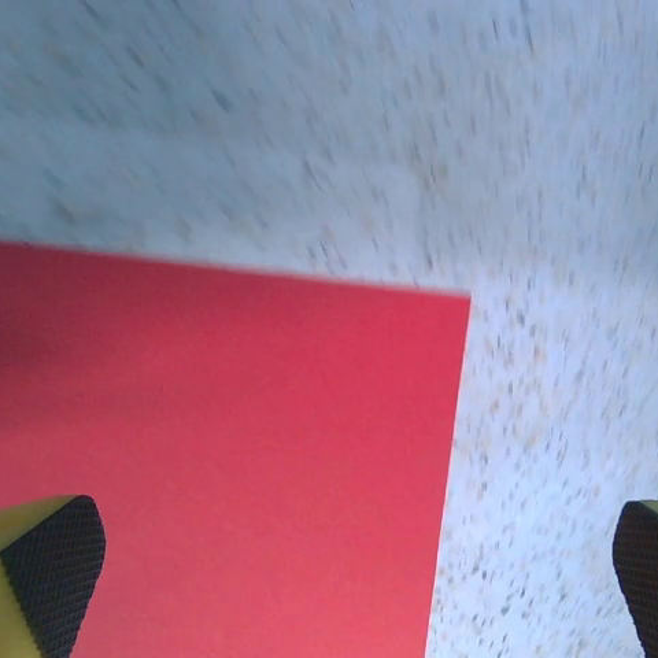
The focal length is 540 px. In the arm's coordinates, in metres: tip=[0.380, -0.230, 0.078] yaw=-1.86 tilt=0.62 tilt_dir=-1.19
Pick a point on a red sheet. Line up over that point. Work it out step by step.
Red sheet: pixel (254, 424)
Spot straight below the gripper: (246, 428)
Gap right in the image ≈ 0.003 m
Gap up in the image ≈ 0.001 m
Image right, in the arm's axes = (cos(yaw), sin(yaw)) = (cos(-1.86), sin(-1.86)) = (-0.285, -0.958)
Image up, in the arm's axes = (-sin(yaw), cos(yaw)) = (0.958, -0.285)
Move = gap right · image right + gap up · image up = 0.003 · (-0.285, -0.958) + 0.001 · (0.958, -0.285) = (0.000, -0.003) m
New position = tip + move = (0.380, -0.230) + (0.000, -0.003) = (0.380, -0.233) m
Distance to move = √(0.000² + (-0.003)²) = 0.003 m
Lined up to begin with (within 0.02 m)? 0.003 < 0.02, so yes
